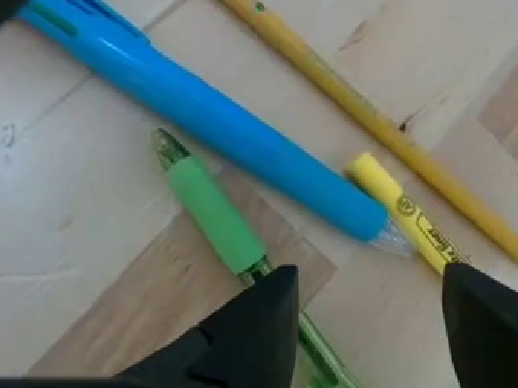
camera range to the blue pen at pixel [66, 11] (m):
0.126
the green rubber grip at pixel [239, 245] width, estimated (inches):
0.4
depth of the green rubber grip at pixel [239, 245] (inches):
5.3
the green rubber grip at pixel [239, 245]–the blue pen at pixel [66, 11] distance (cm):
7.5
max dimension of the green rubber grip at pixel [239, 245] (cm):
3.4
